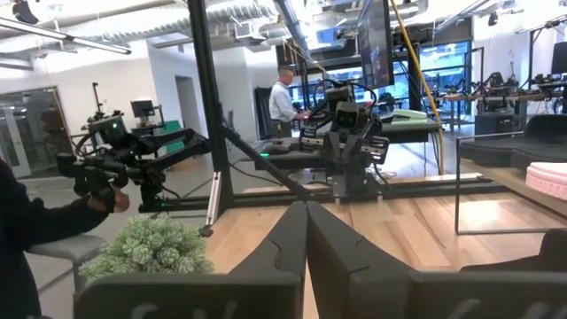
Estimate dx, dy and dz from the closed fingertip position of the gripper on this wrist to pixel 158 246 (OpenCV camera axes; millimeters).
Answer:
(-158, 84, 234)

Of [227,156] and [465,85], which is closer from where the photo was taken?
[227,156]

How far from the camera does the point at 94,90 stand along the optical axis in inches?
186.86

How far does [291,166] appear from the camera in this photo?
3.818 feet

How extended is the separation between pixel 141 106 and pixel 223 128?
179.62 inches

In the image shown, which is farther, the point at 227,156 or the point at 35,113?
the point at 35,113

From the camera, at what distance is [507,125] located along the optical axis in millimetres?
3893

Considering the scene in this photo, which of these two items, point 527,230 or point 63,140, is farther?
point 63,140

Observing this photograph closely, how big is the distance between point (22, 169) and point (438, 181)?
6051 mm

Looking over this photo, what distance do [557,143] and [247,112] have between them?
15.586 feet

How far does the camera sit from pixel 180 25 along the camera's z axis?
424.2cm

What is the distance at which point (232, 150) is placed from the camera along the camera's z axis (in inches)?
32.33

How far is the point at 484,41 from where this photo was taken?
14.519 ft

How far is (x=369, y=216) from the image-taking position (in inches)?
25.53

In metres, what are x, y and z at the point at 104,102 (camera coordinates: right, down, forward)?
(-2.974, -0.984, 4.792)

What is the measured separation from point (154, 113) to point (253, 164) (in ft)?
14.883

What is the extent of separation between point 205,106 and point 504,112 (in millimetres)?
4639

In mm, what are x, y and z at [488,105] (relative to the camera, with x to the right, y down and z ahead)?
(3013, -816, 4152)

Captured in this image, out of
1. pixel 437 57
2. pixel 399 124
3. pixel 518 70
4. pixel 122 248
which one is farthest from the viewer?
pixel 437 57

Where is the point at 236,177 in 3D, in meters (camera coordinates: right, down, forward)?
(-0.135, 0.049, 0.858)

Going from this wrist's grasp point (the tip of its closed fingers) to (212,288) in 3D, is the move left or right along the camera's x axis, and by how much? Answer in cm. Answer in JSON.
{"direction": "left", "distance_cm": 1.9}

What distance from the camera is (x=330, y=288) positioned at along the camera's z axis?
0.073 meters

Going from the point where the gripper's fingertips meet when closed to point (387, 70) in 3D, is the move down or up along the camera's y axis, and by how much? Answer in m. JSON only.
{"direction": "up", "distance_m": 0.320}

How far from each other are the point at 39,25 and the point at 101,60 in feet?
3.173

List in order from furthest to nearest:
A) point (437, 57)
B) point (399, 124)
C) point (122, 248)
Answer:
point (437, 57)
point (399, 124)
point (122, 248)

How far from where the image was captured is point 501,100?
3994mm

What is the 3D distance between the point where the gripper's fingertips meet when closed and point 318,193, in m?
0.680
